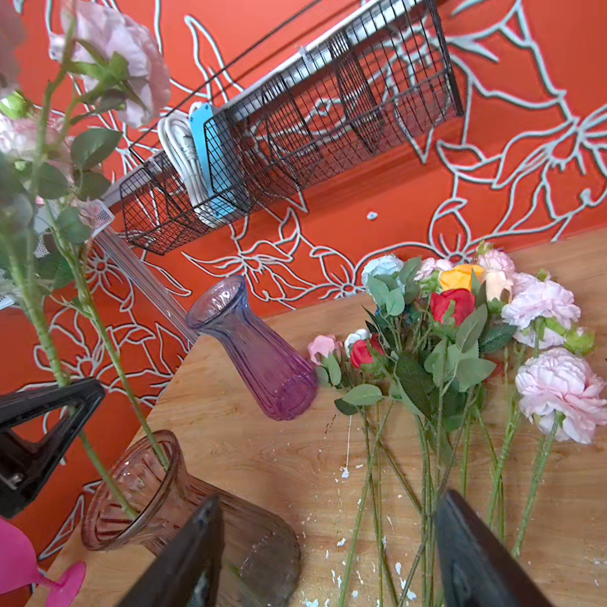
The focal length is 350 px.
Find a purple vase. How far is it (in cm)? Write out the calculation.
Location: (279, 377)
Edge pixels: (208, 291), (303, 411)
Size in pixels = sqrt((303 - 208)**2 + (411 - 291)**2) = 153 px
Actual size ~ 22.9 cm
Distance from the camera = focal length * actual size / size in pixels = 350 * 22.9 / 153 = 52.4 cm
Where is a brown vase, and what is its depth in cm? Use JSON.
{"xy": [262, 555], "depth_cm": 37.9}
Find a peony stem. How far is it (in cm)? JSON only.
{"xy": [557, 423], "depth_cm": 31.6}
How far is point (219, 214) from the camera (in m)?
0.56
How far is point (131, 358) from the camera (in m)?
0.87
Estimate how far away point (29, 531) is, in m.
0.66
